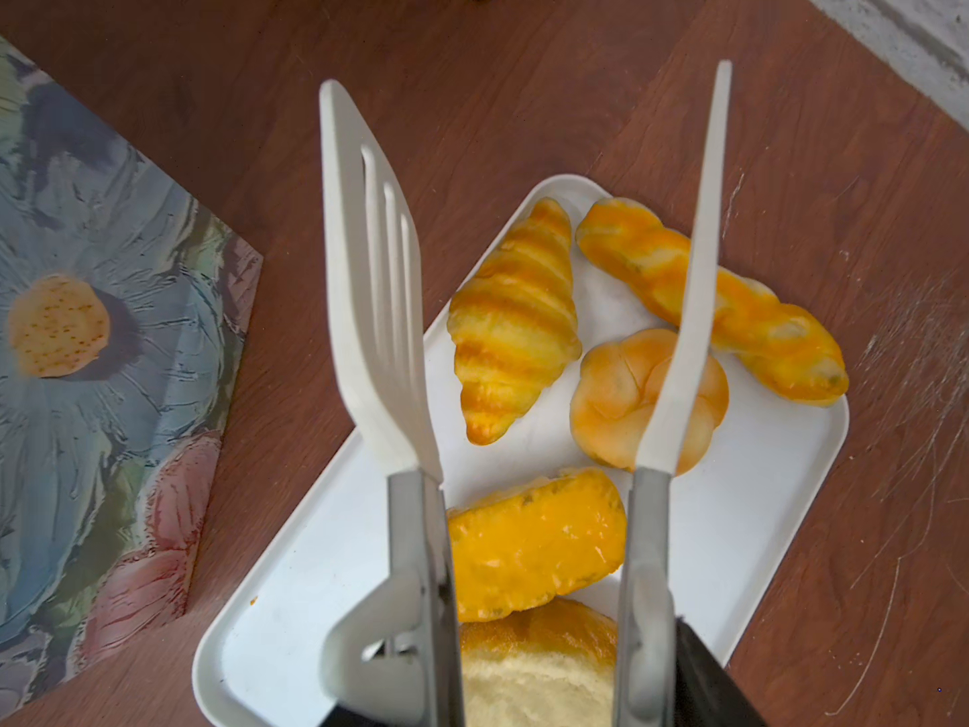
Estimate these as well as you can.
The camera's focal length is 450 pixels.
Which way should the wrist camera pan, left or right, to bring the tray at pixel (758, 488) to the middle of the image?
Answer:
Right
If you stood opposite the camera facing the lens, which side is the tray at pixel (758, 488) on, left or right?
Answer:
Left
